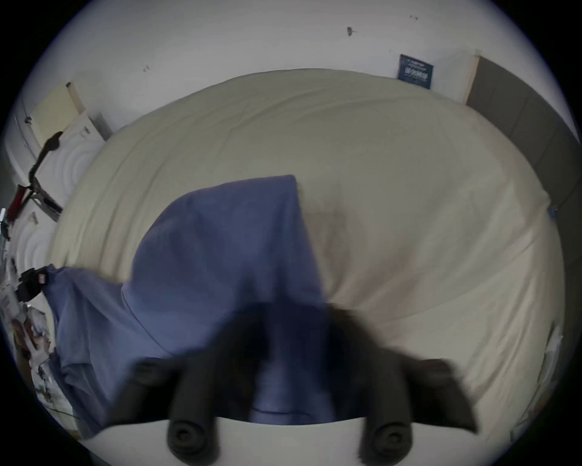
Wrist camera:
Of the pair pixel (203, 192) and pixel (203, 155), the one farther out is pixel (203, 155).
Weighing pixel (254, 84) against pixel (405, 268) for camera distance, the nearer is pixel (405, 268).
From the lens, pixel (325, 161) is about 16.0 centimetres away.
